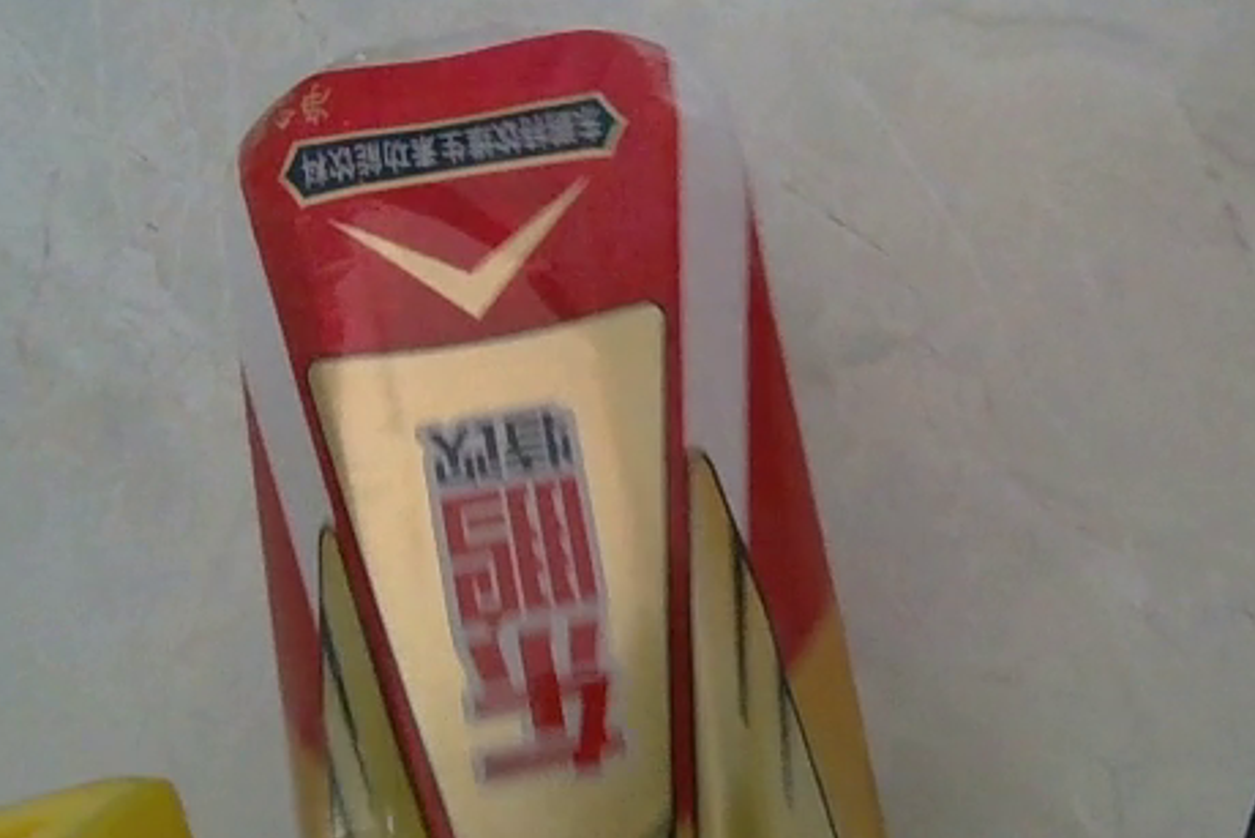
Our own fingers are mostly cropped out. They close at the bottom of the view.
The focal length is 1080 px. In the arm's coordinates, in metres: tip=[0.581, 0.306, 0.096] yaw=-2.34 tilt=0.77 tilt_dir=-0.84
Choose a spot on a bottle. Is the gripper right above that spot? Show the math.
Bottle: at (538, 590)
Going straight down, the gripper lands at: (711, 825)
Offset right in the image ≈ -0.017 m
Offset up in the image ≈ 0.022 m
Image right, in the arm's axes = (cos(yaw), sin(yaw)) = (cos(-2.34), sin(-2.34)) = (-0.696, -0.718)
Image up, in the arm's axes = (-sin(yaw), cos(yaw)) = (0.718, -0.696)
Move = offset right × image right + offset up × image up = -0.017 × (-0.696, -0.718) + 0.022 × (0.718, -0.696) = (0.028, -0.003) m
Goal = tip + move = (0.581, 0.306) + (0.028, -0.003) = (0.609, 0.303) m
Length of the move = √(0.028² + (-0.003)²) = 0.028 m
Lined up (within 0.02 m)? 0.028 ≥ 0.02, so no
